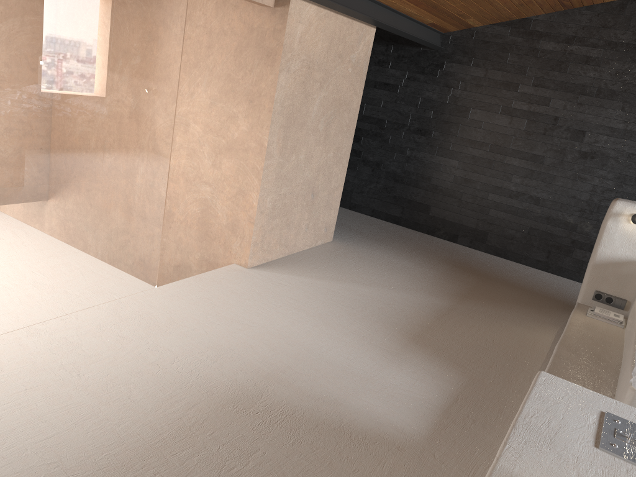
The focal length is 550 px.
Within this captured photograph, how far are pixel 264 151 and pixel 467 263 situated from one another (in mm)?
2755

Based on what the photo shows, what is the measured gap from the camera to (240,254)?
454 centimetres

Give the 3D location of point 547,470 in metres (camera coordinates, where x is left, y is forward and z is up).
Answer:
(-0.73, 1.76, -0.74)

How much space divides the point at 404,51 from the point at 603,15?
208cm

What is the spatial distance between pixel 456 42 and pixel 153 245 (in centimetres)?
426

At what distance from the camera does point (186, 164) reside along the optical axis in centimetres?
469

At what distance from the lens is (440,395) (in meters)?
3.20

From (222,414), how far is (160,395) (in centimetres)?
33

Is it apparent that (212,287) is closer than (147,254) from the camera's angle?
No

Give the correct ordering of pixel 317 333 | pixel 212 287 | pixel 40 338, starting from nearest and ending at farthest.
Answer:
pixel 40 338 → pixel 317 333 → pixel 212 287

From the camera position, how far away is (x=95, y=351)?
296 cm

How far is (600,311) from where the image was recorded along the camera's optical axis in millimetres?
4353

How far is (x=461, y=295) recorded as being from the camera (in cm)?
488

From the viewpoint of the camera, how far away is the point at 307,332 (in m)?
3.64

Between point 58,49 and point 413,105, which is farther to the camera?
point 413,105

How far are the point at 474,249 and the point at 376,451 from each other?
4233 millimetres

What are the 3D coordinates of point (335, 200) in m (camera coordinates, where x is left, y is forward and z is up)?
(-0.18, 5.51, 0.36)

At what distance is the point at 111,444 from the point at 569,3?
5.49 metres

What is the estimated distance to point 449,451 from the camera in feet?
8.90

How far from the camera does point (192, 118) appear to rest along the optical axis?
457 centimetres

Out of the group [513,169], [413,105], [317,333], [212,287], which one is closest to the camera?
[317,333]

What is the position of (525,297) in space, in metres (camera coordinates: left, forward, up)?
(-1.94, 5.15, -0.57)

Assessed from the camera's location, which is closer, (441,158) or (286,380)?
(286,380)
